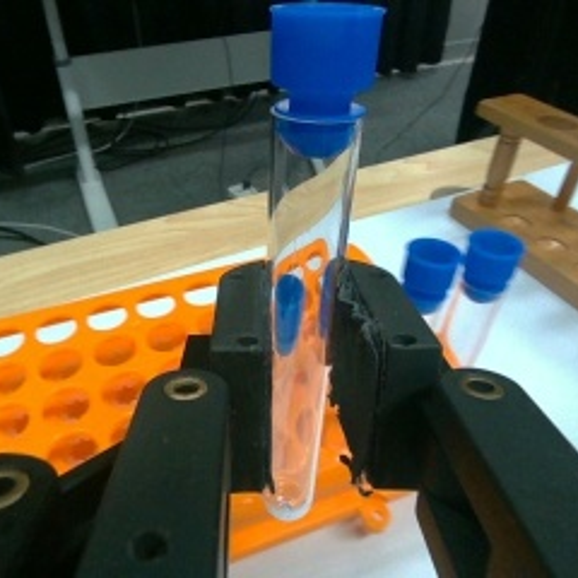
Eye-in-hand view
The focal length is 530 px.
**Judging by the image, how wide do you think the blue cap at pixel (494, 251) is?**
15 mm

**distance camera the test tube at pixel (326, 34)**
62 mm from the camera.

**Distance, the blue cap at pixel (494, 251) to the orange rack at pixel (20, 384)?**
Best guess: 186 mm.

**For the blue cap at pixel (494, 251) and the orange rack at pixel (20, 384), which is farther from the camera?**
The orange rack is the farther one.

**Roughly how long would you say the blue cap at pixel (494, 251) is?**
Approximately 22 mm.

